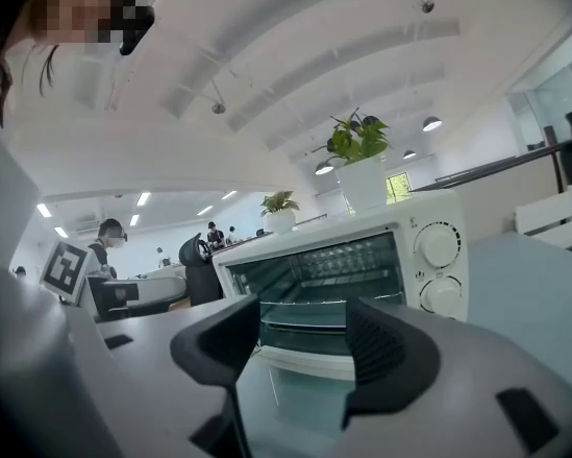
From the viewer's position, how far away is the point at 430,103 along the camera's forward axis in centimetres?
228.8

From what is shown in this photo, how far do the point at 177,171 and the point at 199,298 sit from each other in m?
2.435

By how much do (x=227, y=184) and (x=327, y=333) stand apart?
340.1 centimetres

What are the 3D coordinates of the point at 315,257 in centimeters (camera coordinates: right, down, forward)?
(9.0, 8.9, 48.0)

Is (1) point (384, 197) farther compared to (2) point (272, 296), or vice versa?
(2) point (272, 296)

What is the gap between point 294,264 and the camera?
512mm

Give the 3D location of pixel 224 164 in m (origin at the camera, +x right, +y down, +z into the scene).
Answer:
(-1.362, -1.388, 3.211)

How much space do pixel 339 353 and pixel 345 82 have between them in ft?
13.137

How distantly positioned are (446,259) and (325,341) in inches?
10.86

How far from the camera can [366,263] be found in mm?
401

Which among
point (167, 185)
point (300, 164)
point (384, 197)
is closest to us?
point (384, 197)

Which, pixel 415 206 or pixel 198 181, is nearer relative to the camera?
pixel 415 206

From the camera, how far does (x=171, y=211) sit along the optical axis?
409.4 centimetres

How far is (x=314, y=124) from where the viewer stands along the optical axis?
354.2cm

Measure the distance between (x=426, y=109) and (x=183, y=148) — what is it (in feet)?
18.748

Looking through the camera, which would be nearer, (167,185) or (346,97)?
(167,185)

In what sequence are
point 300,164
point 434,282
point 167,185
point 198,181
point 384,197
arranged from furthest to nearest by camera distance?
point 300,164 → point 198,181 → point 167,185 → point 384,197 → point 434,282

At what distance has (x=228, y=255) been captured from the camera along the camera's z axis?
293mm

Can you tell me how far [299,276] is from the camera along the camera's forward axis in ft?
1.683

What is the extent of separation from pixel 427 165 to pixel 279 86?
4593mm

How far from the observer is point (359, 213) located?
19.0 centimetres

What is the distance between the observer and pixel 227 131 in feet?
10.620

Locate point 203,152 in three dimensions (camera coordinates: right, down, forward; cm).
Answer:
(-167.2, -148.7, 281.3)
